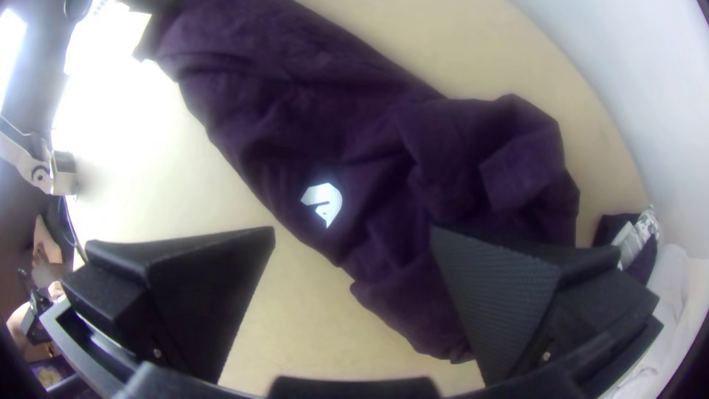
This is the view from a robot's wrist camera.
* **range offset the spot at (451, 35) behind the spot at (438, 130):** 76 mm.
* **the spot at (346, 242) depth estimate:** 191 mm.
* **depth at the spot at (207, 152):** 235 mm.
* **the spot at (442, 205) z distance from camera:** 154 mm.
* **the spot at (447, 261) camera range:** 91 mm.
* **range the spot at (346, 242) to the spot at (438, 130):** 107 mm.
